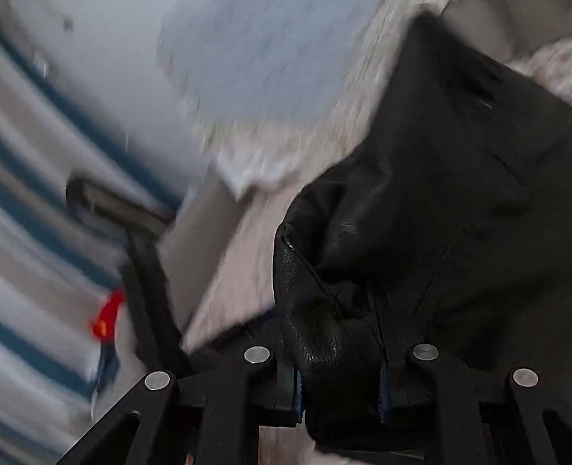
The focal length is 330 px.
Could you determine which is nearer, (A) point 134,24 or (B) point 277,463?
(B) point 277,463

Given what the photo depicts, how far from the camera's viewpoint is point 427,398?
2.52 inches

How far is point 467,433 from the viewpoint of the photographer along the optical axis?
1.91 inches

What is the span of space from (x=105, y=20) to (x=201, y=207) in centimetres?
82.2

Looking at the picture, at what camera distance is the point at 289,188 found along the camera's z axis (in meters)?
0.66

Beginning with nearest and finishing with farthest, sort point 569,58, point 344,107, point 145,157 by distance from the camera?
1. point 569,58
2. point 344,107
3. point 145,157

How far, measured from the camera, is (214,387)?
6.9 centimetres

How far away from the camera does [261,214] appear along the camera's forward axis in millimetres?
687

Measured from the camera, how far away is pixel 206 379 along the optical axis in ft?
0.25

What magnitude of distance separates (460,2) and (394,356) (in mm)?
468

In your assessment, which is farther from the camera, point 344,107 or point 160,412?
point 344,107

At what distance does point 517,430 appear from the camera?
0.157ft

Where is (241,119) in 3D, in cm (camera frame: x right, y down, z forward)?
(-9.9, -23.5, 66.2)

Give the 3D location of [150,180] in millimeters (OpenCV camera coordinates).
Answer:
(-632, -225, 1411)

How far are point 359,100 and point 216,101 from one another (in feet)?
1.13

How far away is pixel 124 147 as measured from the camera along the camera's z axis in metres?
1.36

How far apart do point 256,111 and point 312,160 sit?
0.15 m
